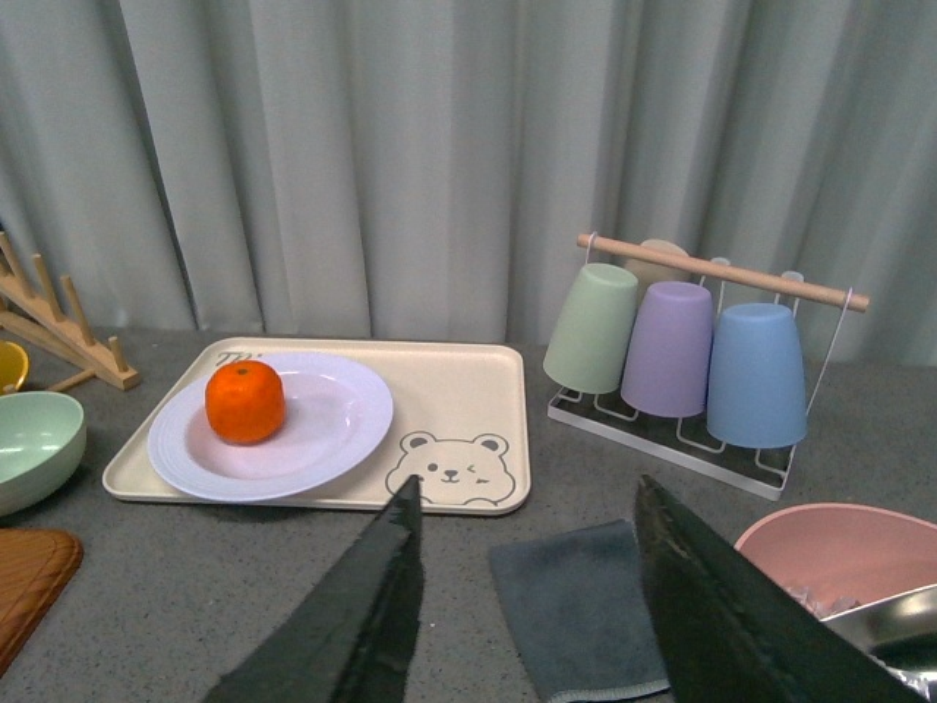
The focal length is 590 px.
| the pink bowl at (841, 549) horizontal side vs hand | Right. |
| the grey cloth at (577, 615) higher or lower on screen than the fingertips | Lower. |
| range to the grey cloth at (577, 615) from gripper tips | 13.6 inches. |
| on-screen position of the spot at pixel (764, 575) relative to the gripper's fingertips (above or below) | Below. |
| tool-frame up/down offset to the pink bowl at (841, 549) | 9.0 inches down. |
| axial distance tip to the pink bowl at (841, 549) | 7.5 inches. |
